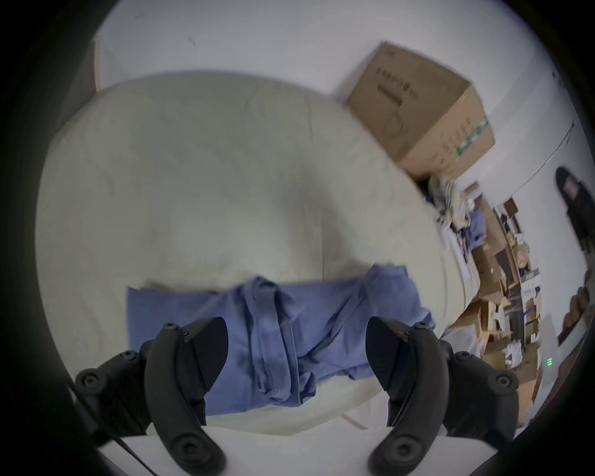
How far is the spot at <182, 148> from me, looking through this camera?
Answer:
26.0 centimetres
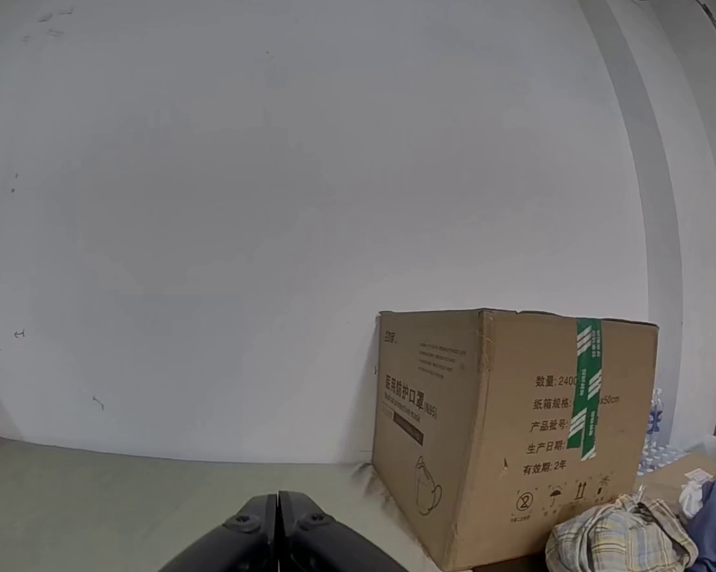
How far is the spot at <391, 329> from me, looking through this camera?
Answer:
106.6 centimetres
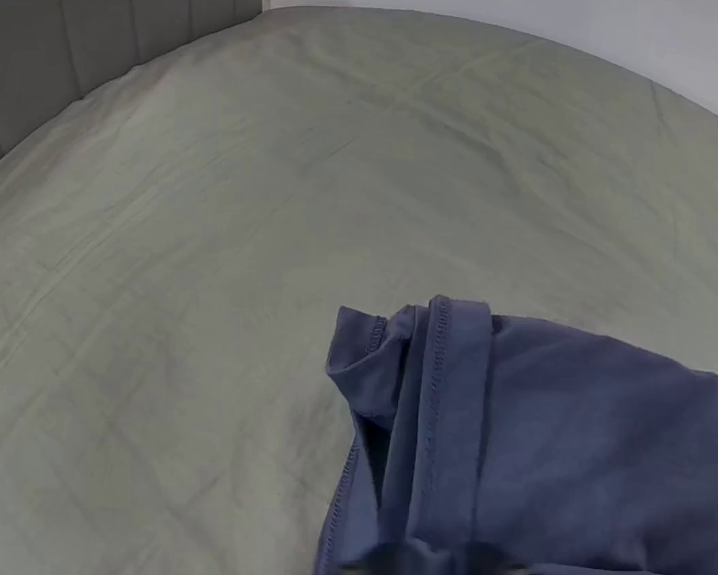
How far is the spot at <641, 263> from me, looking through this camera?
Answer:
21.1 centimetres
